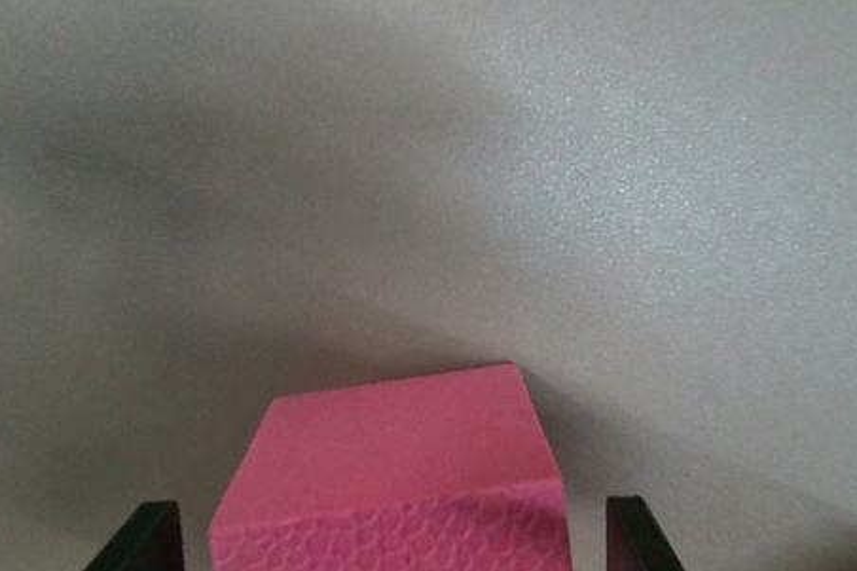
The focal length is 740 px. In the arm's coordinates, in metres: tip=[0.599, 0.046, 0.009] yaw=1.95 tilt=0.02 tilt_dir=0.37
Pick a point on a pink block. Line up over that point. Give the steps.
Pink block: pixel (391, 547)
Spot straight below the gripper: (395, 509)
Gap right in the image ≈ 0.002 m
Gap up in the image ≈ 0.015 m (measured parallel to the ground, though from here the point appears below the landing spot)
Image right, in the arm's axes = (cos(yaw), sin(yaw)) = (cos(1.95), sin(1.95)) = (-0.370, 0.929)
Image up, in the arm's axes = (-sin(yaw), cos(yaw)) = (-0.929, -0.370)
Move = gap right × image right + gap up × image up = 0.002 × (-0.370, 0.929) + 0.015 × (-0.929, -0.370) = (-0.015, -0.004) m
Target = tip + move = (0.599, 0.046) + (-0.015, -0.004) = (0.584, 0.042) m
Length of the move = √((-0.015)² + (-0.004)²) = 0.016 m
Lined up before the move (within 0.02 m)? 0.016 < 0.02, so yes
